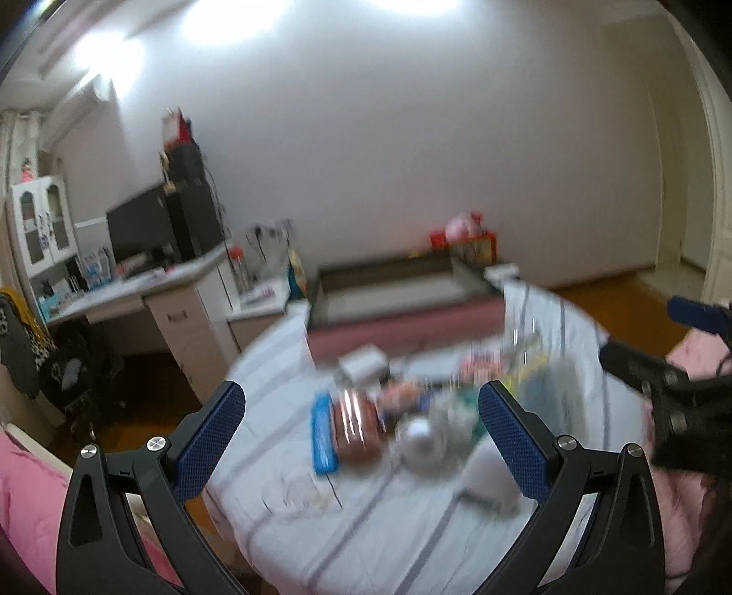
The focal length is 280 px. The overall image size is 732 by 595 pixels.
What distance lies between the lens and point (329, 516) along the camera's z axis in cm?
17.9

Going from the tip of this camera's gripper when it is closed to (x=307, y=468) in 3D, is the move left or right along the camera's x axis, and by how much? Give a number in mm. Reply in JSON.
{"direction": "left", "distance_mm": 48}

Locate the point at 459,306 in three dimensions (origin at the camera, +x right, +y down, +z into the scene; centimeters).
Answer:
(13.4, 0.7, 35.9)

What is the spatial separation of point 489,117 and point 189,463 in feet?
5.906

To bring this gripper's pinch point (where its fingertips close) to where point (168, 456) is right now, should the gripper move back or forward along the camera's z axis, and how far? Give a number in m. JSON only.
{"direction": "back", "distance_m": 0.072}

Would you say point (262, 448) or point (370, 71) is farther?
point (370, 71)

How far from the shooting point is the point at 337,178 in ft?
4.514

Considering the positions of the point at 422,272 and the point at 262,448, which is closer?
the point at 262,448

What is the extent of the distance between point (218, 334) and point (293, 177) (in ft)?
2.876

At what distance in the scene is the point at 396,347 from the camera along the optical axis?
379 mm

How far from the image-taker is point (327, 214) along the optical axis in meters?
1.454

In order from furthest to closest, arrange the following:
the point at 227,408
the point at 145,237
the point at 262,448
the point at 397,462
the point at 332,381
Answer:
the point at 145,237
the point at 332,381
the point at 262,448
the point at 397,462
the point at 227,408

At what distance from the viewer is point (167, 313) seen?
1.054m

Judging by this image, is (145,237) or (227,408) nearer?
(227,408)

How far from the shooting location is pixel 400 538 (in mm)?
153

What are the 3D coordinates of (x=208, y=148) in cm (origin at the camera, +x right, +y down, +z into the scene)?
(-83.7, -84.9, 123.6)

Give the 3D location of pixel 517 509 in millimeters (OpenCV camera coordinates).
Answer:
(123, 162, 148)

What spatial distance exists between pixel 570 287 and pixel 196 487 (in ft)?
7.852

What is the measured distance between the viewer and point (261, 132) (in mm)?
1234

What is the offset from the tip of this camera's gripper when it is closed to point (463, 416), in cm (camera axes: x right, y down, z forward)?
(8.8, 6.2, 8.0)

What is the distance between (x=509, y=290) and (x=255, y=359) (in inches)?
17.81

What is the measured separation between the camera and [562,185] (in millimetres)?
1406

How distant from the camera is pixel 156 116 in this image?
109.5 cm

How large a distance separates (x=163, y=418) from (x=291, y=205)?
4.669 feet

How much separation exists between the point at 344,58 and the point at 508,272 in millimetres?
1413

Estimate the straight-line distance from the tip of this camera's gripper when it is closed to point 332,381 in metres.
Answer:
0.222

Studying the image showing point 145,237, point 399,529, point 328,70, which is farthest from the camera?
point 145,237
